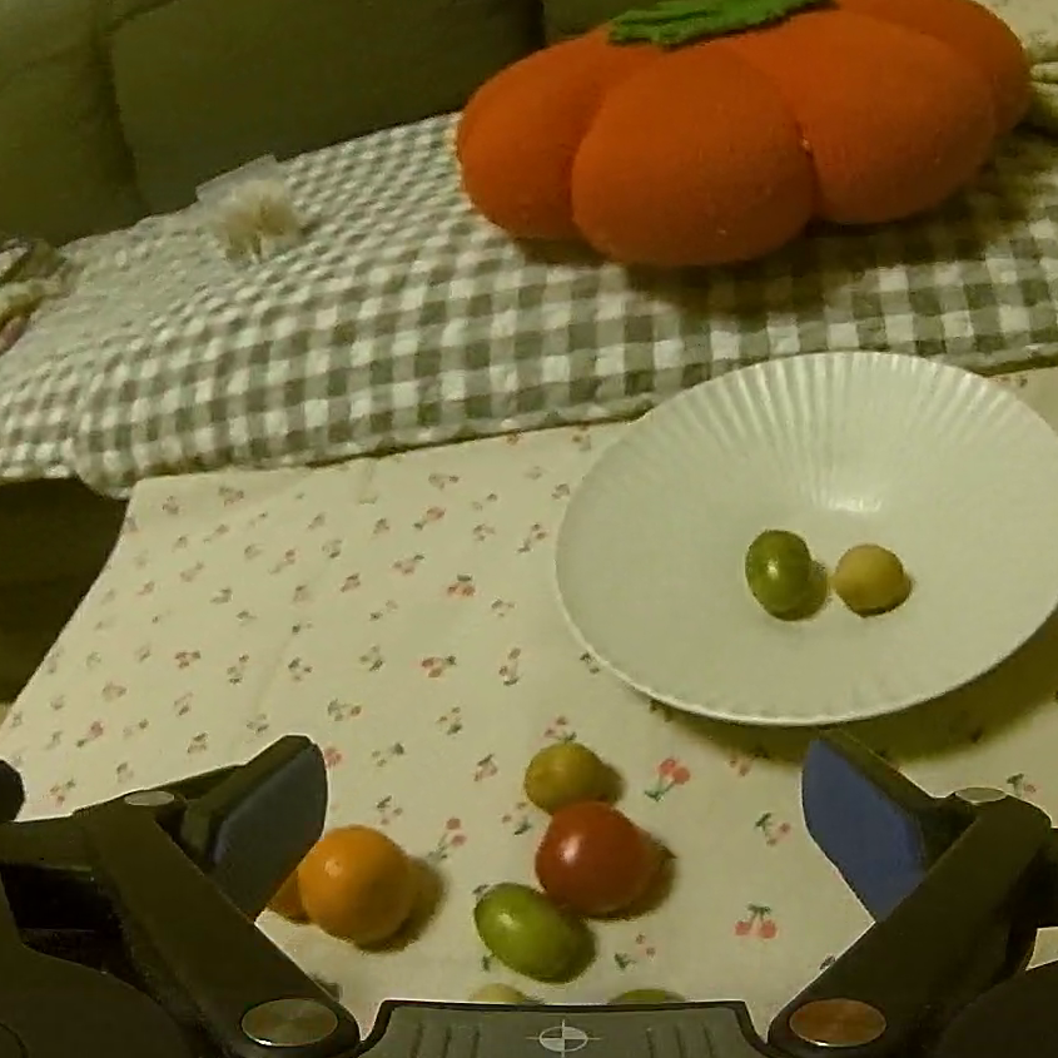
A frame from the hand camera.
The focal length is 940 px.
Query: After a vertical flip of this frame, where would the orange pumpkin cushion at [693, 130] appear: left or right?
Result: right
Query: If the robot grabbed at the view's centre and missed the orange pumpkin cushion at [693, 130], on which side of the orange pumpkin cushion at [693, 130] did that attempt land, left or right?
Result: left
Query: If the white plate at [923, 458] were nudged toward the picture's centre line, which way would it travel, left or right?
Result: left
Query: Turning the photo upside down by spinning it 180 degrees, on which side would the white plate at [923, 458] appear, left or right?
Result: left
